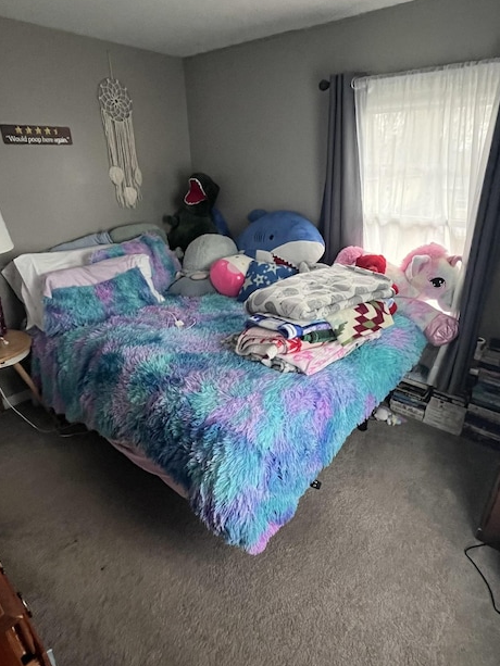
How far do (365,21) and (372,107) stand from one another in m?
0.44

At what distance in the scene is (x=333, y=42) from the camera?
2319mm

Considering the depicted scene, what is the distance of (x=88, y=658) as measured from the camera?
1.21 meters

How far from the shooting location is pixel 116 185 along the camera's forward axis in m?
2.81

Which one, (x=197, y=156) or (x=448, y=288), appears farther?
(x=197, y=156)

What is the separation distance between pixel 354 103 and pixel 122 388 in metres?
2.04

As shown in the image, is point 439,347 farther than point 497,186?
Yes

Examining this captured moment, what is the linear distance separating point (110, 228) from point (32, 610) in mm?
2305

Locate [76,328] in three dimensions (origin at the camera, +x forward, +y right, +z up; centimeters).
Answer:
(213, -95, 2)

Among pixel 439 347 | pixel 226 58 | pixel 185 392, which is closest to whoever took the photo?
pixel 185 392

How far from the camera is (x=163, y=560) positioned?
1512 millimetres

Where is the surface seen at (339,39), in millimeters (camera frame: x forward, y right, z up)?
(2289, 526, 1712)

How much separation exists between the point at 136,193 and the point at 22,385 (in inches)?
61.8

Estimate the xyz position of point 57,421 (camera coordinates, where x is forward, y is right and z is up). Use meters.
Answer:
(2.29, -1.14, -0.53)

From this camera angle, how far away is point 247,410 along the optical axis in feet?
4.36

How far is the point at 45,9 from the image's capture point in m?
2.04

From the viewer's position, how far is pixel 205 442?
1.25m

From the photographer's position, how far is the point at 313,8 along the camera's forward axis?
2107 mm

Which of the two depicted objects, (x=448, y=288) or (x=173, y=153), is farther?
(x=173, y=153)

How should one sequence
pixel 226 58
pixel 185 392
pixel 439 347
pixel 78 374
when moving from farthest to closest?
pixel 226 58 > pixel 439 347 > pixel 78 374 > pixel 185 392

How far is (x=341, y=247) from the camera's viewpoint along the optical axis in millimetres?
2580

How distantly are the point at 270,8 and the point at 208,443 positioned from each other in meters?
2.26

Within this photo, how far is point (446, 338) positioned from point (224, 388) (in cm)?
135
